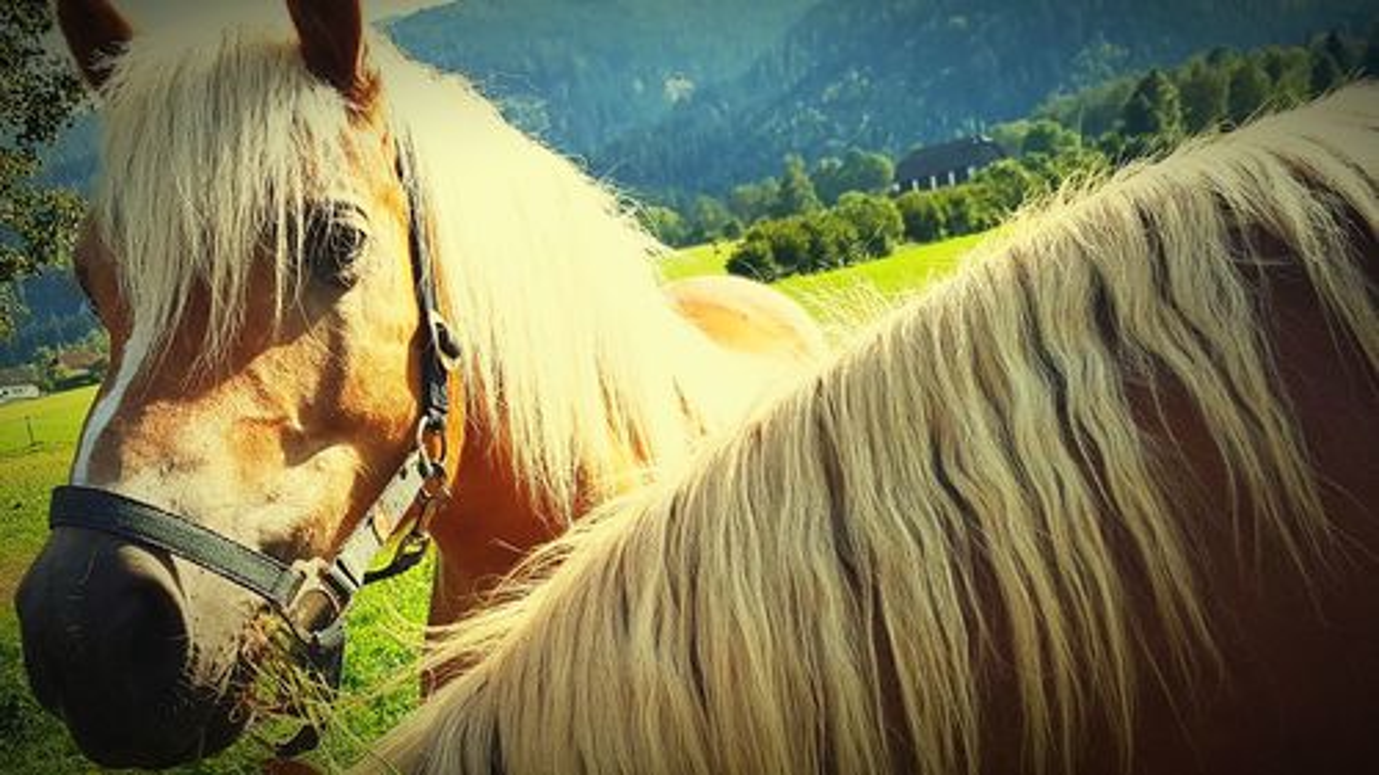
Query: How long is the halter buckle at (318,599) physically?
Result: 2.2 inches
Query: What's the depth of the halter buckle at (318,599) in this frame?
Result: 30.4 inches
